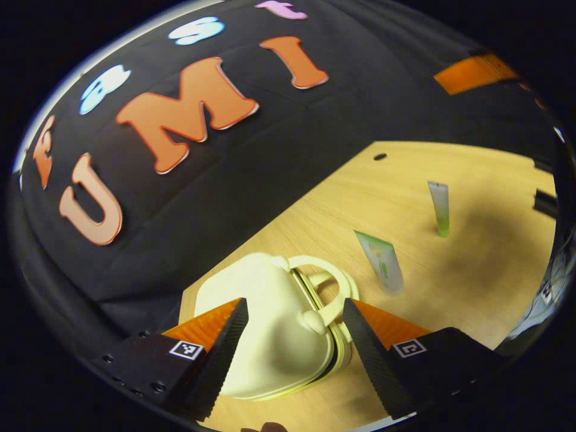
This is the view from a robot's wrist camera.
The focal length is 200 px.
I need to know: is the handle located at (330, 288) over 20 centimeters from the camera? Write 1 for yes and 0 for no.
1
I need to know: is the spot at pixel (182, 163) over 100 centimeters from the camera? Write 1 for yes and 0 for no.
0
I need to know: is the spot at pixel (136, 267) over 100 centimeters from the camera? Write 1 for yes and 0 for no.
0
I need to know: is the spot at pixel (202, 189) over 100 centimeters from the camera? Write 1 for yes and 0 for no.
0
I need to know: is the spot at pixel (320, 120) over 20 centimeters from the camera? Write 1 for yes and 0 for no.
1
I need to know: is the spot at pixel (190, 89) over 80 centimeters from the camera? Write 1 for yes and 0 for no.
0
